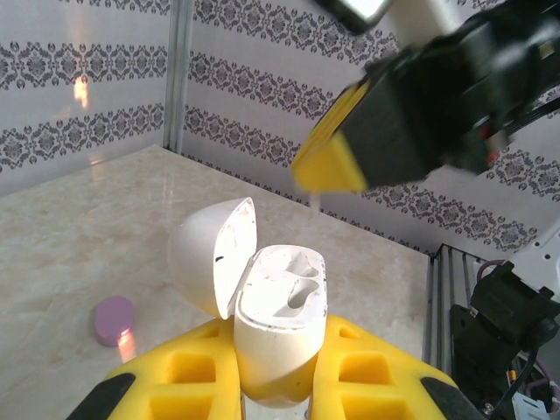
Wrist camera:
The depth of the desk seen at (x=71, y=246) is 51.0 cm.
The spot at (x=99, y=132) appears at a camera distance of 73.1 cm.
Of the two, the spot at (x=348, y=148) and the white charging case seen at (x=278, y=302), the one nearest the camera is the white charging case seen at (x=278, y=302).
